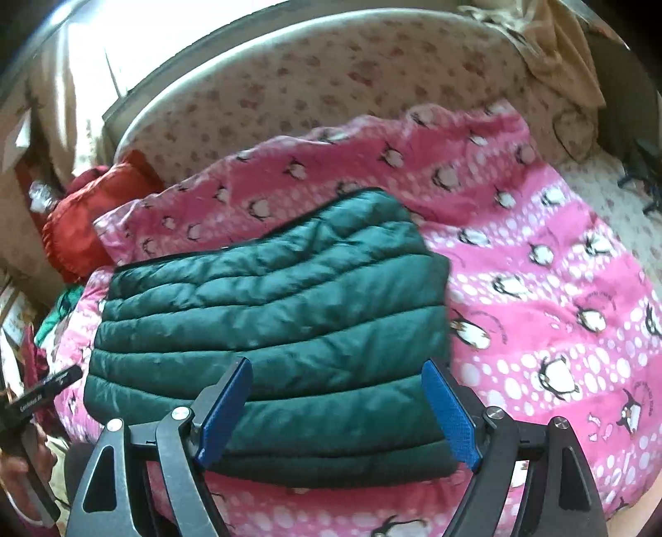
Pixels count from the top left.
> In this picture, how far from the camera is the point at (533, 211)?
0.321 m
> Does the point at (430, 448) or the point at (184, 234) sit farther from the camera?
The point at (184, 234)
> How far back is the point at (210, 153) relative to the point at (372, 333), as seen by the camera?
0.329 m
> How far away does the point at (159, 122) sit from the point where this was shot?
0.470 m
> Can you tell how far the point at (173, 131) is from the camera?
0.481 m
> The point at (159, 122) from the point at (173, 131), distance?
0.077 m
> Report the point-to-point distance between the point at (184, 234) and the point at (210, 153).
0.209 m
